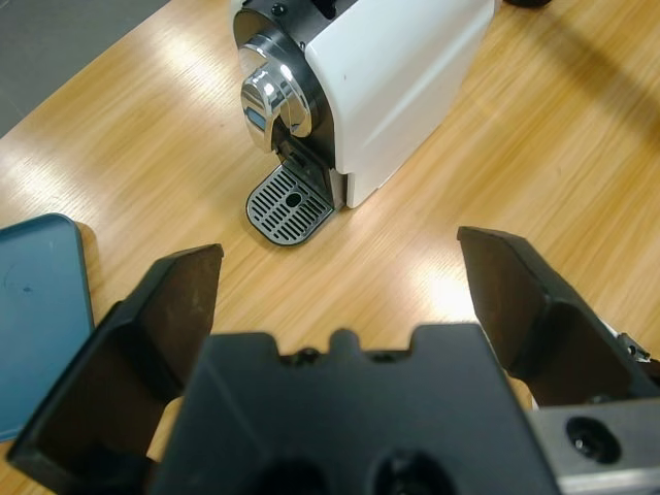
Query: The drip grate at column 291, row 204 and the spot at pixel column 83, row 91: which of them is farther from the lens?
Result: The spot at pixel column 83, row 91
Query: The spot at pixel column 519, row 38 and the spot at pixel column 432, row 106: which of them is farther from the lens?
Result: The spot at pixel column 519, row 38
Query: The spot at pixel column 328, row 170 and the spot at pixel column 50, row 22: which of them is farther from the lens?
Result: The spot at pixel column 50, row 22
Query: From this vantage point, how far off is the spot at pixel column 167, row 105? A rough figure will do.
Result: About 40 centimetres
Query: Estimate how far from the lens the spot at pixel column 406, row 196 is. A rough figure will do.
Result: About 38 centimetres
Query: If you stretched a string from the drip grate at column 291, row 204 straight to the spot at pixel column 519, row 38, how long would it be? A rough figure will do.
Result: About 40 centimetres
